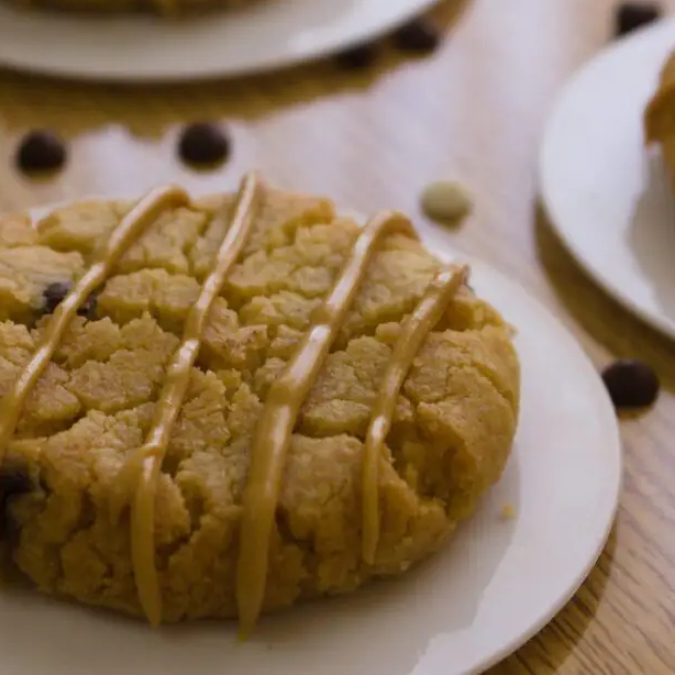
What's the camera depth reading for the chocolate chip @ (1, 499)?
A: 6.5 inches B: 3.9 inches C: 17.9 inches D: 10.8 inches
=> D
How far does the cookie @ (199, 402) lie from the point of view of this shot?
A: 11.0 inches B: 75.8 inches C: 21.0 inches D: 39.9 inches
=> A
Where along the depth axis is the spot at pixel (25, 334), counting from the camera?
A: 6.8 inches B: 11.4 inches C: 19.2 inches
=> B
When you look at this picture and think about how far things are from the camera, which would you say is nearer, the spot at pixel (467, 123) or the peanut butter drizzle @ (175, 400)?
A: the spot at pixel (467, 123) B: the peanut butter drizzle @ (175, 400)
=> B
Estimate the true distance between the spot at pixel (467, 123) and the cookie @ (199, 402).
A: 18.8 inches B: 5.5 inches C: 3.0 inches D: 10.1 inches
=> B
